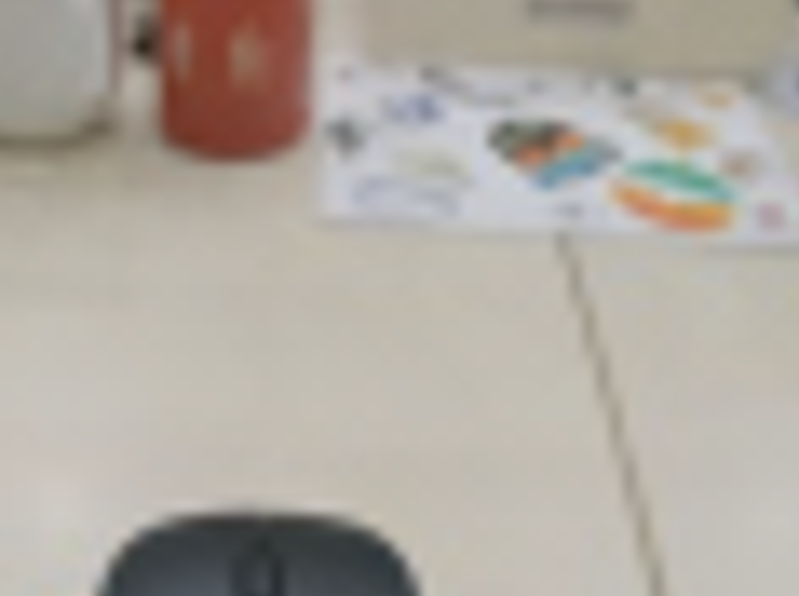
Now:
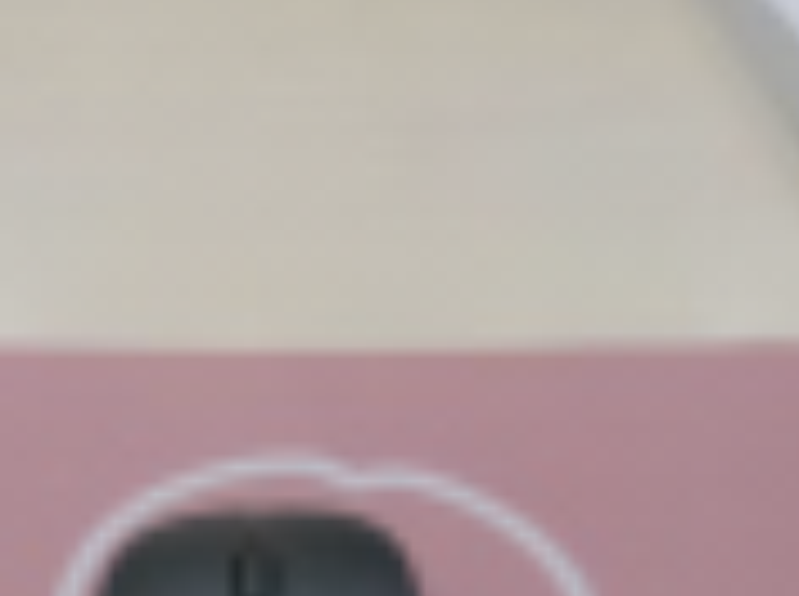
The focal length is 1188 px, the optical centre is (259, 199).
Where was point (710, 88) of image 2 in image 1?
out of view
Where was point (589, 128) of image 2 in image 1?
out of view
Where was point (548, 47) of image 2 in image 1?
out of view
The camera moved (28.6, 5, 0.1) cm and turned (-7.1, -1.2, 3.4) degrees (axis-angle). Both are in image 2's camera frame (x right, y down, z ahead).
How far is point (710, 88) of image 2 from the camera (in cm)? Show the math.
In image 1: out of view, so can't triangulate
Estimated depth ≈ 34.6 cm
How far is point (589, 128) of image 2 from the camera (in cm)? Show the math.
In image 1: out of view, so can't triangulate
Estimated depth ≈ 33.1 cm
